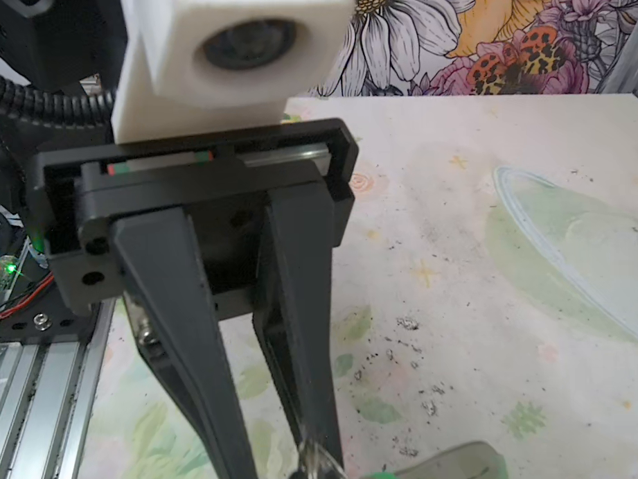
[request] The point at (222, 478) further away than the point at (442, 388)? Yes or no?
[reply] No.
[request] In this image, which is closer: the point at (398, 378) or the point at (404, 25)?
[reply] The point at (398, 378).
[request] The point at (68, 292) and the point at (588, 66): which one is nearer to the camera?
[reply] The point at (68, 292).
